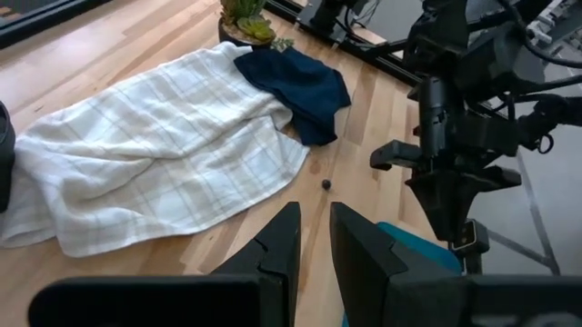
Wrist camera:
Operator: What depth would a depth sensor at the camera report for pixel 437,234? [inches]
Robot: 13.3
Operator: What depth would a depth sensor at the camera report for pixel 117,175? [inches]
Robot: 12.9
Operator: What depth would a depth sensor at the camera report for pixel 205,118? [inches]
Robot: 17.2
